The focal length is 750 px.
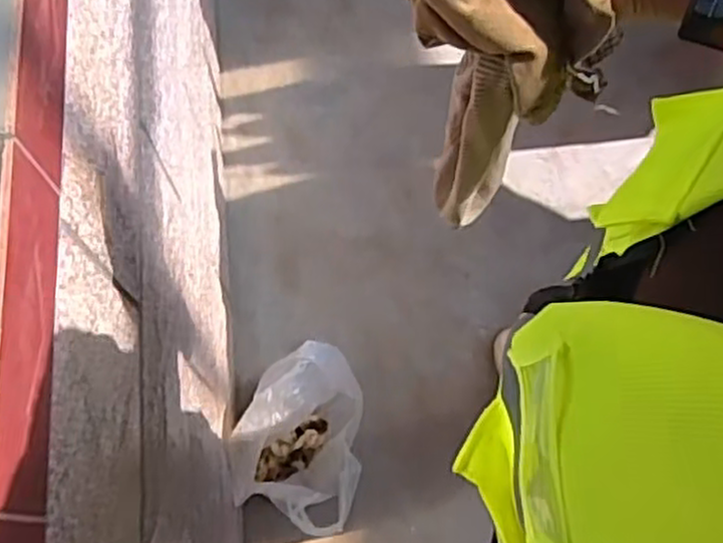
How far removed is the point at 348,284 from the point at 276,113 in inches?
16.29

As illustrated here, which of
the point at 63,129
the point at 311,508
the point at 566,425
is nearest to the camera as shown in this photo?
the point at 566,425

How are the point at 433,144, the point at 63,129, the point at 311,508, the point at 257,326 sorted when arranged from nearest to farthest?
the point at 63,129 → the point at 311,508 → the point at 257,326 → the point at 433,144

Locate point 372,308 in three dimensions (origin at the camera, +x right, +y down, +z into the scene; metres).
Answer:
(0.021, 0.067, 1.378)

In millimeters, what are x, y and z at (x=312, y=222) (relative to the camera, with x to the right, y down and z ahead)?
(-94, -96, 1450)

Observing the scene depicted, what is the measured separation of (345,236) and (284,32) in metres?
0.505

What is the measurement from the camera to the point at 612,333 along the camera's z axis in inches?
10.98

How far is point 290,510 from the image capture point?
3.673 feet

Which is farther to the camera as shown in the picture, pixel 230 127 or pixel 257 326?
pixel 230 127

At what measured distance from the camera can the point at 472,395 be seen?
133.7 cm

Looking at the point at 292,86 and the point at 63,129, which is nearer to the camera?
the point at 63,129

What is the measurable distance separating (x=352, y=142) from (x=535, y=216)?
1.303 feet

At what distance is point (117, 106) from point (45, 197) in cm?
21.7

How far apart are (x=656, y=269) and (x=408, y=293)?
109.8 centimetres

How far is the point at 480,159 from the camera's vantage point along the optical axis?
0.532 meters

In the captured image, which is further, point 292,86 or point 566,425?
point 292,86

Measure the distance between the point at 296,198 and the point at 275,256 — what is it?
5.51 inches

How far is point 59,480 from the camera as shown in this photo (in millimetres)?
452

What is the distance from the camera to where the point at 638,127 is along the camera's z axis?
1.510 metres

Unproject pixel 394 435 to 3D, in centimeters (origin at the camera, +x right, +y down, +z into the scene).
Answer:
(5.8, 28.2, 131.1)

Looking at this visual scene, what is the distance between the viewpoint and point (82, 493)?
0.481 metres

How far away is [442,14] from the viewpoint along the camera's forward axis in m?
0.401

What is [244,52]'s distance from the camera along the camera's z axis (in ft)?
5.166
